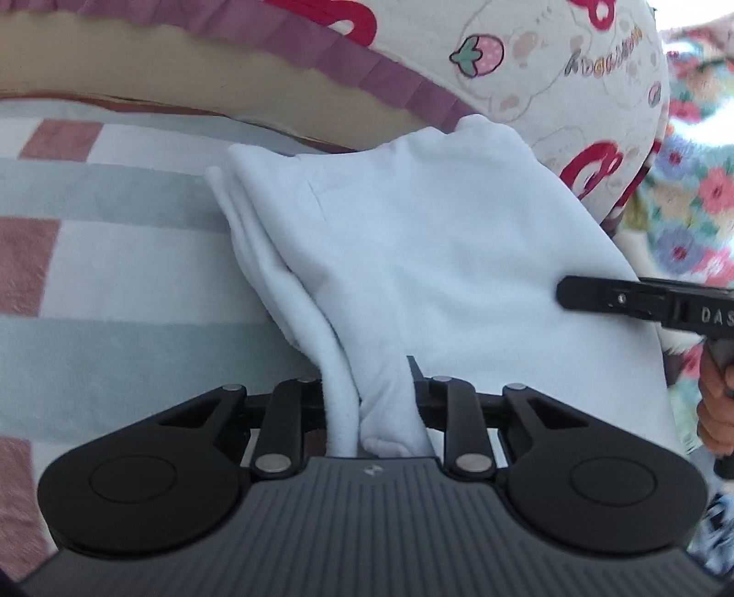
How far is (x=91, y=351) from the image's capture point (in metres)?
0.132

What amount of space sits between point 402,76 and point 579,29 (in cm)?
29.2

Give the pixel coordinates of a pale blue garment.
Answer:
(413, 239)

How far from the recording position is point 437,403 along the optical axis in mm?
105

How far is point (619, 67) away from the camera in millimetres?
386

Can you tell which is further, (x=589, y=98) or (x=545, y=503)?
(x=589, y=98)

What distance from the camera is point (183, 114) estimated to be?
0.276 metres

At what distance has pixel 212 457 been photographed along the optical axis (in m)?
0.060

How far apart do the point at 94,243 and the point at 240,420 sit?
6.63 inches

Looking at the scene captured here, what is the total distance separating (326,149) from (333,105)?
0.053m

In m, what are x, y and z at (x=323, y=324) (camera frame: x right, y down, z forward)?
(-0.019, 0.012, 0.136)

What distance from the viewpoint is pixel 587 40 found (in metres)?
0.333

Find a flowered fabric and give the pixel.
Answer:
(697, 193)

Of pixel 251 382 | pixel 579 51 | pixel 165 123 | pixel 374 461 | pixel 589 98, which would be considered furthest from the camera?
pixel 589 98

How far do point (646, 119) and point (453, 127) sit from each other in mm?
538

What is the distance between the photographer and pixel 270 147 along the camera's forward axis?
320mm

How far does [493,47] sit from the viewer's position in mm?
323

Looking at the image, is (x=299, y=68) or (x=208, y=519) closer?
(x=208, y=519)

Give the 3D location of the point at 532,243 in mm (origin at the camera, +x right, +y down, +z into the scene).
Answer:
(92, -28, 183)
